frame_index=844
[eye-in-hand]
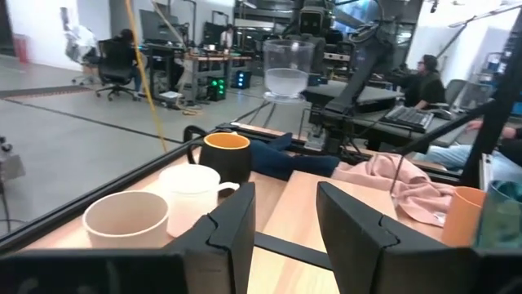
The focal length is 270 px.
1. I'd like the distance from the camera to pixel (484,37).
3.91m
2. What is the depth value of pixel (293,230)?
0.39m
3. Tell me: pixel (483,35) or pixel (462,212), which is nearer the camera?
pixel (462,212)
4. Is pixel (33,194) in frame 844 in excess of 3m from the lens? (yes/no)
no
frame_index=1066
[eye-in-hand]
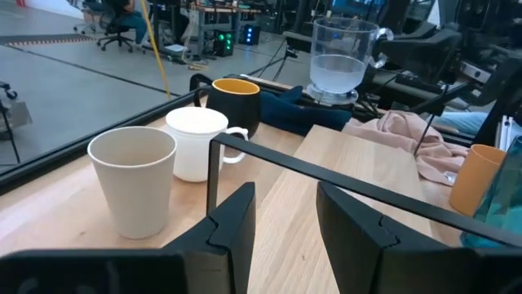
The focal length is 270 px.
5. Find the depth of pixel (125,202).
0.27m
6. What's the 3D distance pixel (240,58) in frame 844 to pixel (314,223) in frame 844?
5.48m
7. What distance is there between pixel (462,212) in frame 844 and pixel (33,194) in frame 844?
2.47m
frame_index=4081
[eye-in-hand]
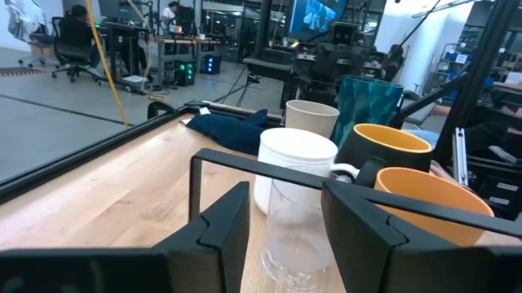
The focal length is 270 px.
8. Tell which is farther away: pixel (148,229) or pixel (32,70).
pixel (32,70)
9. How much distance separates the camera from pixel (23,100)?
3.18m
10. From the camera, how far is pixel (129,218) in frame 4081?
0.35m
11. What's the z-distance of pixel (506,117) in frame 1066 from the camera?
0.64m
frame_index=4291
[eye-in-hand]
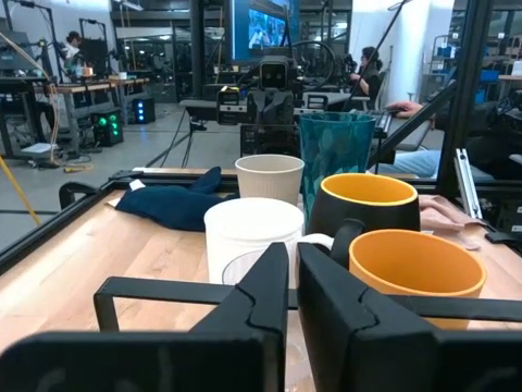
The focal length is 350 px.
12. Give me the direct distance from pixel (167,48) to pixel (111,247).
5.30m
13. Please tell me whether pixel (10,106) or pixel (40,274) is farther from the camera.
pixel (10,106)
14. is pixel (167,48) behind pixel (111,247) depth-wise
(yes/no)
yes
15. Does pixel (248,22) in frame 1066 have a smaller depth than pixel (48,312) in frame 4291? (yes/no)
no
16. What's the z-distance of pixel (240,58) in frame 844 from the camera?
5.48m
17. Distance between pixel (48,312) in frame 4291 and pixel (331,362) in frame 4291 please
0.43m
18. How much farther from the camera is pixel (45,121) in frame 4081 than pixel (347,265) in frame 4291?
2.49m
